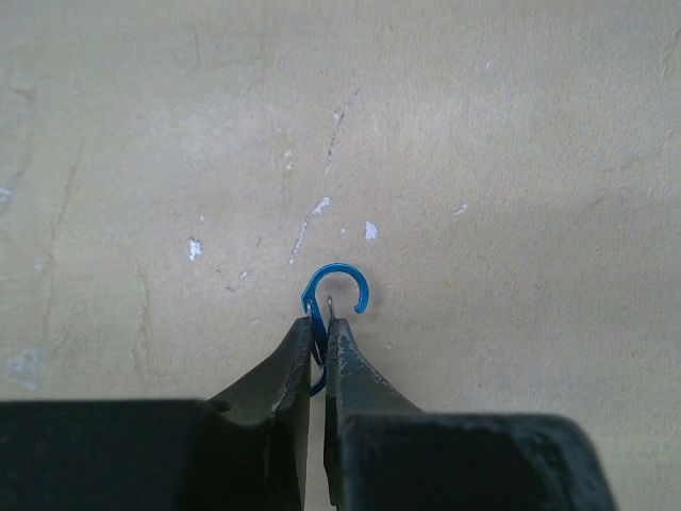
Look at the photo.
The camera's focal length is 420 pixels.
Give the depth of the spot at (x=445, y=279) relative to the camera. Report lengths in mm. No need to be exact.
Approximately 164 mm
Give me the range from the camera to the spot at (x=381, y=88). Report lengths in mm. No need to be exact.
Approximately 166 mm
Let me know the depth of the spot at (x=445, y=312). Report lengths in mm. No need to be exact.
Approximately 164 mm
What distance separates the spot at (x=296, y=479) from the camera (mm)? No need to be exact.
Approximately 78 mm
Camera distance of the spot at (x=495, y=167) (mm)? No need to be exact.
Approximately 165 mm
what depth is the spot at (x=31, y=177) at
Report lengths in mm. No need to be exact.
Approximately 169 mm
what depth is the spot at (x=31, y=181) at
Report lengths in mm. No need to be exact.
Approximately 169 mm
